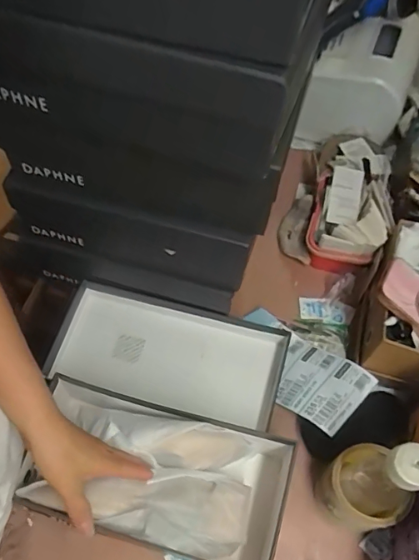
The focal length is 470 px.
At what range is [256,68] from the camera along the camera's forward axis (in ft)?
1.223

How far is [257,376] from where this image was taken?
0.626 m

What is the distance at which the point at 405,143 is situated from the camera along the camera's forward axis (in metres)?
0.796

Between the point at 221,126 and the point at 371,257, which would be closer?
the point at 221,126

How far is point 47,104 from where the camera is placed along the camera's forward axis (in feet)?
1.507

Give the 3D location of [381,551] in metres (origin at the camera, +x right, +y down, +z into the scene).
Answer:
(0.202, 0.318, 0.517)

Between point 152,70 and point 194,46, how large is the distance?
4.1 centimetres

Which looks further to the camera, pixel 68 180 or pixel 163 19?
pixel 68 180

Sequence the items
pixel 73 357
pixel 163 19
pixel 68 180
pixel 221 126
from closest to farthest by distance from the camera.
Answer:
pixel 163 19 → pixel 221 126 → pixel 68 180 → pixel 73 357

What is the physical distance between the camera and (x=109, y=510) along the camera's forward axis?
0.453 m

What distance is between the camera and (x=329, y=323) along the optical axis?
69.2 cm

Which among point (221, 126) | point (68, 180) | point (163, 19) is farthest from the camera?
point (68, 180)

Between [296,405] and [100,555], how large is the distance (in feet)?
1.006

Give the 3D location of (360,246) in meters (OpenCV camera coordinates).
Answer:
(0.199, -0.036, 0.678)

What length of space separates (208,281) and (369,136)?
408mm

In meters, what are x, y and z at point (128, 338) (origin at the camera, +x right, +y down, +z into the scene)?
(-0.116, 0.087, 0.660)

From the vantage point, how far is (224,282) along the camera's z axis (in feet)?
1.971

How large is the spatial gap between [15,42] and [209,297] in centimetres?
33.7

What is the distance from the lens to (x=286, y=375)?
0.632 m

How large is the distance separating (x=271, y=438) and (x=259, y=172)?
27.9 cm

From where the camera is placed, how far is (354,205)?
727 mm

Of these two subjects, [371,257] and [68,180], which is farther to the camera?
[371,257]

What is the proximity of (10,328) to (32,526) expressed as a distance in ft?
0.935
